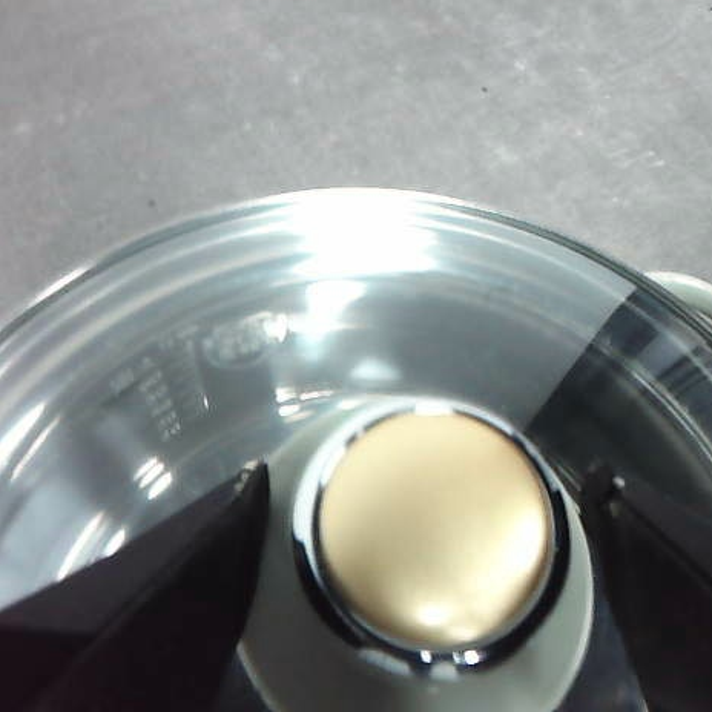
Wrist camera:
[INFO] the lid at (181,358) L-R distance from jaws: 7 cm to the left.
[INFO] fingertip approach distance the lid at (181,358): 8 cm.
